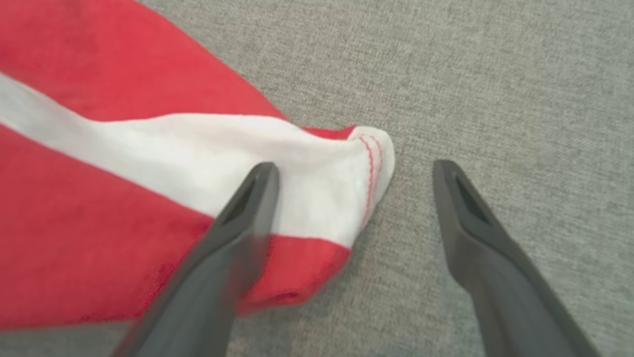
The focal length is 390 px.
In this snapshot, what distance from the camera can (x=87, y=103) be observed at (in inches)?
5.37

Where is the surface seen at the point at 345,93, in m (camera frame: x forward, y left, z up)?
(0.131, -0.010, 0.029)

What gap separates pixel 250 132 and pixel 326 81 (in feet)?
0.110

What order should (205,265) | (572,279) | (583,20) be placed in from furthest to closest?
(583,20) > (572,279) > (205,265)

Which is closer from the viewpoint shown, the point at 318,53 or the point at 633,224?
the point at 633,224

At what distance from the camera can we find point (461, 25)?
0.135 metres

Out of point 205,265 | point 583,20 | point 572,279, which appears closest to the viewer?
point 205,265

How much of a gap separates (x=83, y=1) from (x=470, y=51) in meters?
0.151

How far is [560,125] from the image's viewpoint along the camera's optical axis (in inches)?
4.67

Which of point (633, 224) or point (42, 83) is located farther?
point (42, 83)

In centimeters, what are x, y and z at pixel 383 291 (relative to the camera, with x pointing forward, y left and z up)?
(11.2, -1.9, -3.2)

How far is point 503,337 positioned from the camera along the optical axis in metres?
0.065

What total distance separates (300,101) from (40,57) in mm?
100

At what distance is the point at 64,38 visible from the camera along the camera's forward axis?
0.475 ft

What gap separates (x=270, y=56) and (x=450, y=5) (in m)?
0.071

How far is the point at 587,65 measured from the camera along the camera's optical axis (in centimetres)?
12.4

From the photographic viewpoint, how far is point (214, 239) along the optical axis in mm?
83

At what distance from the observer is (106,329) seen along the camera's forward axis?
115 millimetres

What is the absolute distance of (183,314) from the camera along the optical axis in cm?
6.9

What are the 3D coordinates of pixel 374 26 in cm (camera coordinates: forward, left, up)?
(13.9, -2.1, 5.7)

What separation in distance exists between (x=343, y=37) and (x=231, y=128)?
5.4cm

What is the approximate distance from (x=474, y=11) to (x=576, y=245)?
3.44 inches

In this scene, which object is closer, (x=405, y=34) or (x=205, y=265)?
(x=205, y=265)
